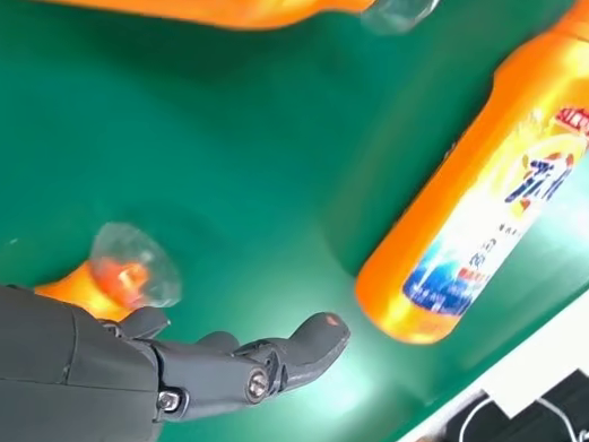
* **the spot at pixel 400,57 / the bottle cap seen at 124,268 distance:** 237 millimetres
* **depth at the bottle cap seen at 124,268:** 293 millimetres
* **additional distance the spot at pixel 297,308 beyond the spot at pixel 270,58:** 138 millimetres
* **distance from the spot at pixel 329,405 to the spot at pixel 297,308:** 183 millimetres
